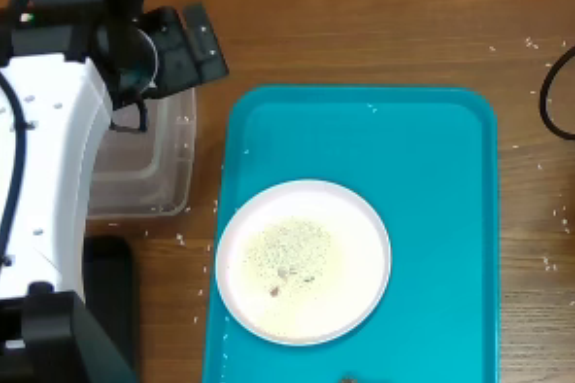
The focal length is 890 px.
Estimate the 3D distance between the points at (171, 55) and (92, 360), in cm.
36.0
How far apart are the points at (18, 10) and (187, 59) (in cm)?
18.2
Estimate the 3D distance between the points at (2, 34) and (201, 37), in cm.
22.0
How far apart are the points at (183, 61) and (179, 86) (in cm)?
2.2
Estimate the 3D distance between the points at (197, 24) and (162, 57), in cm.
5.0
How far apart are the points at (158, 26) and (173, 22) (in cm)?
1.4
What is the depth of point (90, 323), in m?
0.475
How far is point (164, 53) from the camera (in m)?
0.751
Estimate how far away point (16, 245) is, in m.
0.481
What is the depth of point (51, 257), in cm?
48.0
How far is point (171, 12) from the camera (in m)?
0.747
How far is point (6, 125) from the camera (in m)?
0.530
